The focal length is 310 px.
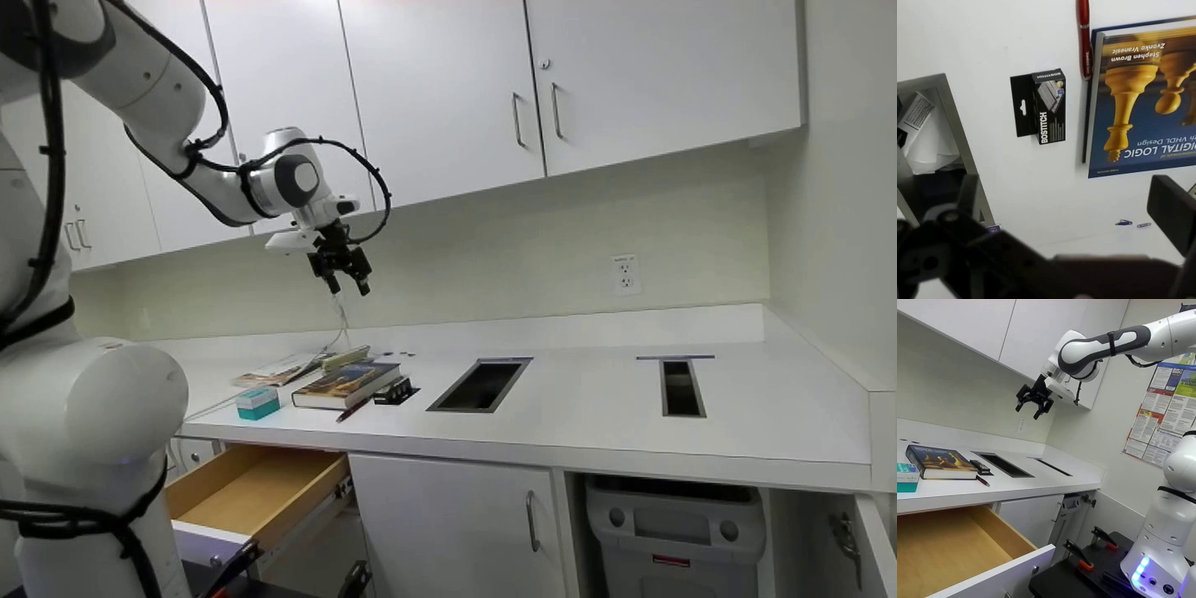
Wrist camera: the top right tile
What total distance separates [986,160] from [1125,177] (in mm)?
271

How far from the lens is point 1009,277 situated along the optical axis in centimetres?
8.0

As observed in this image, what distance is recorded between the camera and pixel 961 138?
1.583 feet

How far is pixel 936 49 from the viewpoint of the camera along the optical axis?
0.391 meters

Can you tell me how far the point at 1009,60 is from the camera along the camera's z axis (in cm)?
42.3

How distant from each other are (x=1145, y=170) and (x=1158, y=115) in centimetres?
11.6

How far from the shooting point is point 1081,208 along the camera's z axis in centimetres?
66.5

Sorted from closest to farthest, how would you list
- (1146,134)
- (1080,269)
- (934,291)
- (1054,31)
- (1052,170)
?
1. (1080,269)
2. (1054,31)
3. (1146,134)
4. (1052,170)
5. (934,291)

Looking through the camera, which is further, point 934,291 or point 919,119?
point 934,291

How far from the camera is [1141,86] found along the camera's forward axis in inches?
17.67

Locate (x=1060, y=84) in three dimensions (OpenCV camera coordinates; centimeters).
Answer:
(1.8, -9.0, 44.1)

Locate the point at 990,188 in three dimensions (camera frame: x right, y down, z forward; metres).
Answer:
(-0.103, 0.073, 0.572)

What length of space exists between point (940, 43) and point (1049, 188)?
0.332m

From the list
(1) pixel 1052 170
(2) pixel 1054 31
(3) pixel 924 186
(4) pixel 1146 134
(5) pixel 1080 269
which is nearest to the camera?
(5) pixel 1080 269

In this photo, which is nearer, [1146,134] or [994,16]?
[994,16]

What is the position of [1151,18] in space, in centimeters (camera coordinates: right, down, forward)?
(13.4, -16.9, 43.1)

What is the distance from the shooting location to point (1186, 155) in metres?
0.557

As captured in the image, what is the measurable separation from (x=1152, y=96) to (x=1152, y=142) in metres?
0.087

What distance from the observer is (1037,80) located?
433 mm

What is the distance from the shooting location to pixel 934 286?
29.98 inches

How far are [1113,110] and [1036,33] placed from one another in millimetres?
154

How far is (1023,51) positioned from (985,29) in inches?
2.30

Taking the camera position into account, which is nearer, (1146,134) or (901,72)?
(901,72)
